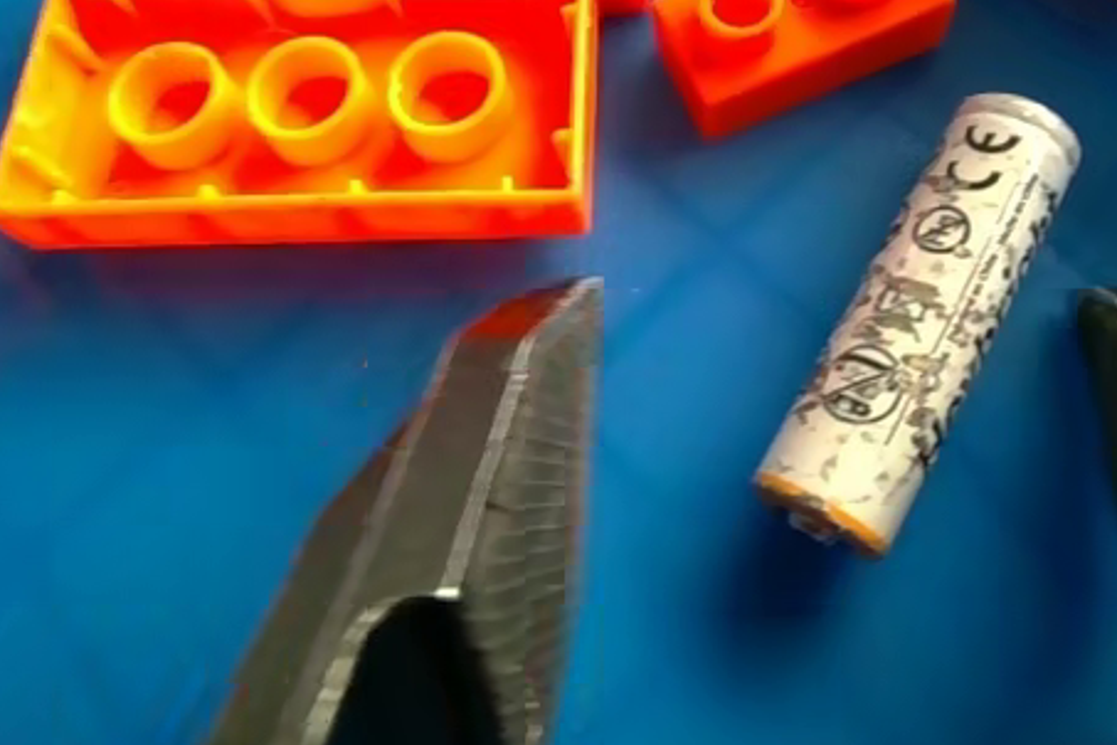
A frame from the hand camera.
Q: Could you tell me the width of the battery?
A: 1.3cm
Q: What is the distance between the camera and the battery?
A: 9.3cm
